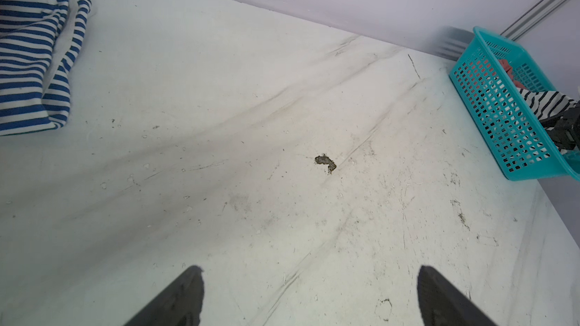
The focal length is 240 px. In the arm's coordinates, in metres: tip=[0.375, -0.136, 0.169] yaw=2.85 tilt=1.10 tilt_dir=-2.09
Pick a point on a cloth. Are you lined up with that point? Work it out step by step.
Cloth: pixel (46, 6)
Spot straight below the gripper: (242, 300)
Offset right in the picture ≈ -0.227 m
Offset up in the picture ≈ 0.224 m
Picture right, in the arm's axes = (cos(yaw), sin(yaw)) = (cos(2.85), sin(2.85)) = (-0.958, 0.287)
Picture up, in the arm's axes = (-sin(yaw), cos(yaw)) = (-0.287, -0.958)
Move = offset right · picture right + offset up · picture up = -0.227 · (-0.958, 0.287) + 0.224 · (-0.287, -0.958) = (0.153, -0.280) m
New position = tip + move = (0.375, -0.136) + (0.153, -0.280) = (0.528, -0.416) m
Distance to move = √(0.153² + (-0.280)²) = 0.319 m
Lined up (within 0.02 m)? 0.319 ≥ 0.02, so no
